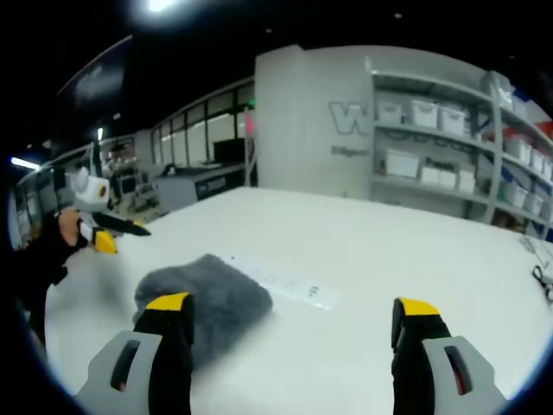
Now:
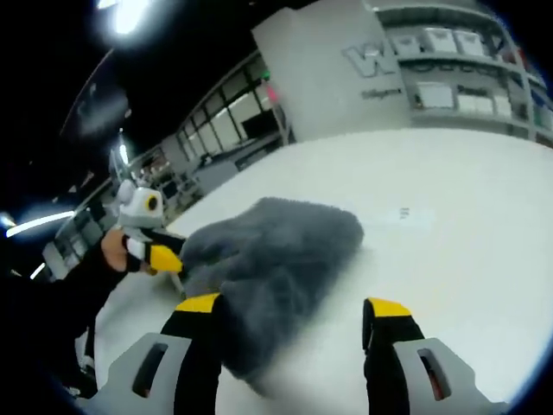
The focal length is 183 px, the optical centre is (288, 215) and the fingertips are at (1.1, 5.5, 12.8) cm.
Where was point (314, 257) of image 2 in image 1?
[233, 315]
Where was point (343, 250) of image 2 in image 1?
[253, 315]
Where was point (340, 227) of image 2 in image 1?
[255, 299]
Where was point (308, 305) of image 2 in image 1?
[224, 345]
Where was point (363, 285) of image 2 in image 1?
[265, 342]
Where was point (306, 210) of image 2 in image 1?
[234, 277]
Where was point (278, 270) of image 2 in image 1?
[208, 319]
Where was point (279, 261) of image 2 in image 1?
[209, 313]
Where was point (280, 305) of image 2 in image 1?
[208, 341]
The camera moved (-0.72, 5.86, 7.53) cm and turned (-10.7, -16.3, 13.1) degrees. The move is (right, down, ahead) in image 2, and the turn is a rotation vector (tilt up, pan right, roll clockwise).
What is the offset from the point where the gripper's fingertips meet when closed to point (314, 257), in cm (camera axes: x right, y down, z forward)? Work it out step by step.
Match in image 1: (233, 315)
Lens distortion: too large to triangulate
Depth ≈ 15.2 cm
Right of the camera = (x - centre x) · depth / focal length = (314 - 288) · 15.2 / 183 = 2.2 cm
Down from the camera = (y - centre y) · depth / focal length = (257 - 215) · 15.2 / 183 = 3.5 cm
Offset = (right, down, depth) - fingertips = (2.2, 3.5, 15.2) - (1.1, 5.5, 12.8) = (1.1, -2.0, 2.4) cm
Between the fingers? no
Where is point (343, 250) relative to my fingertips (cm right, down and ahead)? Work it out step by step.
Match in image 1: (253, 315)
Lens distortion: too large to triangulate
Depth ≈ 16.1 cm
Right of the camera ≈ 5.0 cm
Down from the camera ≈ 3.2 cm
Offset = (right, down, depth) - fingertips = (5.0, 3.2, 16.1) - (1.1, 5.5, 12.8) = (3.9, -2.3, 3.3) cm
Between the fingers? no
